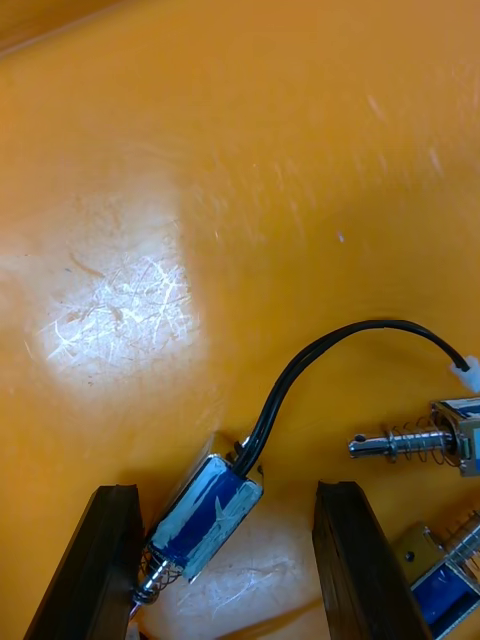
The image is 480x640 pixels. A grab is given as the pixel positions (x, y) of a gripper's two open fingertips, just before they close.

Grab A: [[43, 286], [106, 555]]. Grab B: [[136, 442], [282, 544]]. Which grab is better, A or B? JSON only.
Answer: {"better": "B", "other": "misses"}

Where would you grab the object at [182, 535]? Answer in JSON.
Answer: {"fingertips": [[158, 436], [275, 531]]}

